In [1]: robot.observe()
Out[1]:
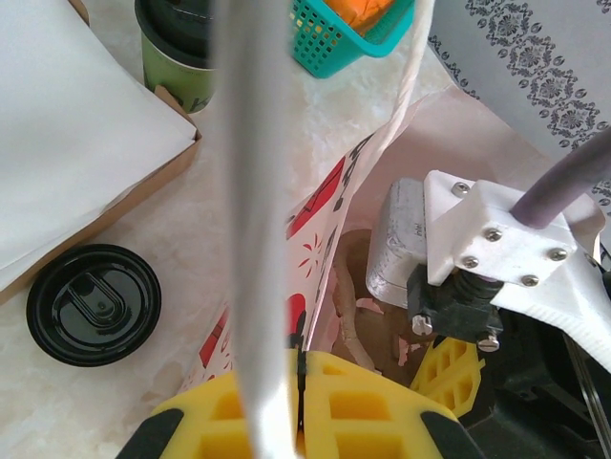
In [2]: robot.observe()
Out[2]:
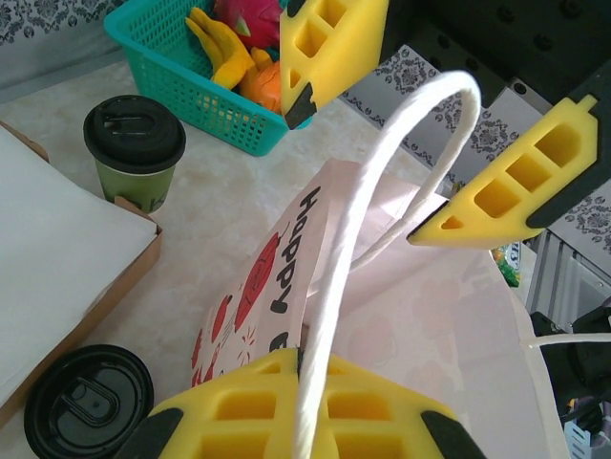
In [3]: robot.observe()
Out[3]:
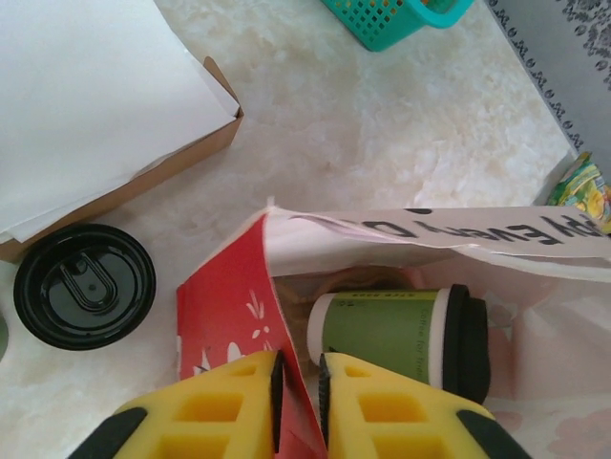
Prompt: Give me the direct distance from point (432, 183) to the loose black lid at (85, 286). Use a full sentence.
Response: The straight-line distance between point (432, 183) and the loose black lid at (85, 286) is 14.5in.

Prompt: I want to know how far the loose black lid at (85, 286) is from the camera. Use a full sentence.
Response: From the viewpoint of this photo, the loose black lid at (85, 286) is 10.8in away.

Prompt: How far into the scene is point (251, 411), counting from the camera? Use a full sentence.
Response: From where the picture was taken, point (251, 411) is about 2.5in away.

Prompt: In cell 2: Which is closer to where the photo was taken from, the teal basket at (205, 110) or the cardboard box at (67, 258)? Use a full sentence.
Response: Weighing the teal basket at (205, 110) against the cardboard box at (67, 258) for camera distance, the nearer is the cardboard box.

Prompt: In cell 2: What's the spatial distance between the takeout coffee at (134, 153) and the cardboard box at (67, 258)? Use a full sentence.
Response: Measured in 3D, the distance from the takeout coffee at (134, 153) to the cardboard box at (67, 258) is 4.4in.

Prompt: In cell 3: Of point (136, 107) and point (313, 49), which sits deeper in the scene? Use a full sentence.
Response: Checking point (136, 107) against point (313, 49), the farther from the camera turns out to be point (313, 49).

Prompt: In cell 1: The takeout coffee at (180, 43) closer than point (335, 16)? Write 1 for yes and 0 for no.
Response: 1

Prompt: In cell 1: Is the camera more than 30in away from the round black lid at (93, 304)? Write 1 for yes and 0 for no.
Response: 0

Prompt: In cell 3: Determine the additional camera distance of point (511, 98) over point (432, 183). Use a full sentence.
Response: The additional distance from the camera to point (511, 98), beyond point (432, 183), is 3.2in.

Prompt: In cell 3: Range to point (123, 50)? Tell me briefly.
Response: The z-distance from the camera to point (123, 50) is 11.8in.

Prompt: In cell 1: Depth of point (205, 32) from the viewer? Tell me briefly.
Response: The range from the camera to point (205, 32) is 10.9in.

